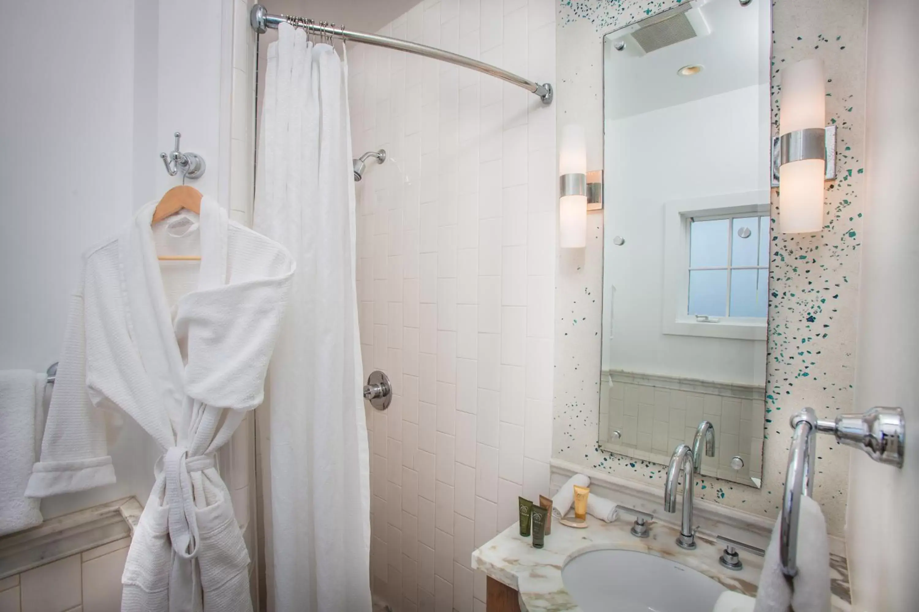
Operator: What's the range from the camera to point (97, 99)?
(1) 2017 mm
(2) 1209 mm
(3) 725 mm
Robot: (2)
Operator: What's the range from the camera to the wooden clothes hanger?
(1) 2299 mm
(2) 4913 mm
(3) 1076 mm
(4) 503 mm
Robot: (3)
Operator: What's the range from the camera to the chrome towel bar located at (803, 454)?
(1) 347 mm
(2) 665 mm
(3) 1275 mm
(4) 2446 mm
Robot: (2)
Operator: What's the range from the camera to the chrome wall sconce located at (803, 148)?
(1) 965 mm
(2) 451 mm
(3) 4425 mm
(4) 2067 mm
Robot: (1)
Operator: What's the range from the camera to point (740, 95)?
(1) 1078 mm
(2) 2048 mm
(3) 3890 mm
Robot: (1)
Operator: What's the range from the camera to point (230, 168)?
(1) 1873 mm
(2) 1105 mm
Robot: (2)
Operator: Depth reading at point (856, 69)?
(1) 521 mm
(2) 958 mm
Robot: (2)
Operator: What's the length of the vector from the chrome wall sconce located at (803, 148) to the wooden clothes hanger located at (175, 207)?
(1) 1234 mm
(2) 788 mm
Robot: (1)
